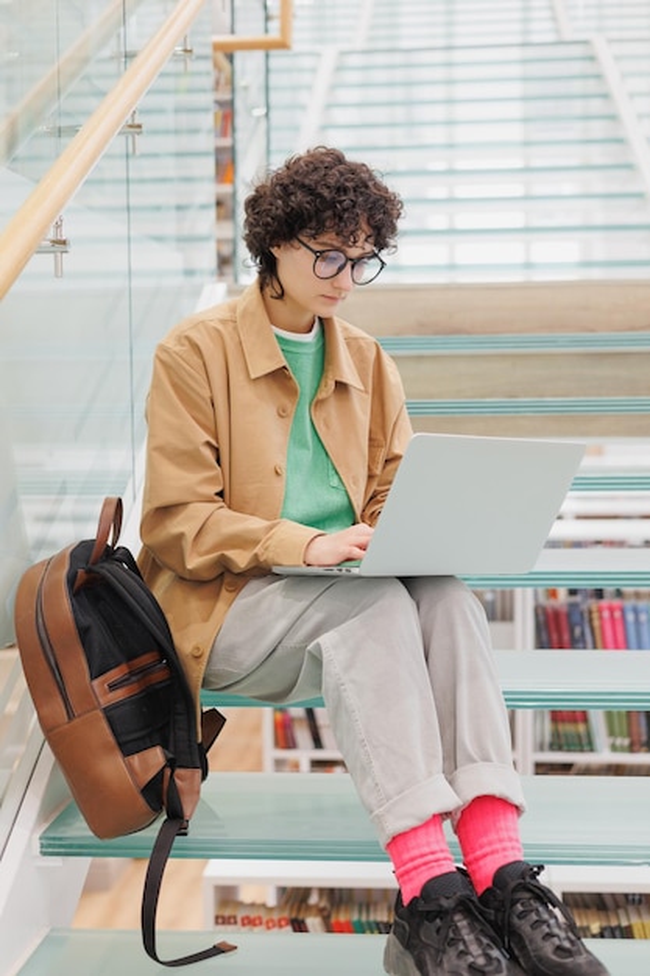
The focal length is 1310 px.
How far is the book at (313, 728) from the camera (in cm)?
475.0
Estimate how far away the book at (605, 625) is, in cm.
452.7
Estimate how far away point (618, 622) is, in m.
4.520
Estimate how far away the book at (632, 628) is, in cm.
449.6
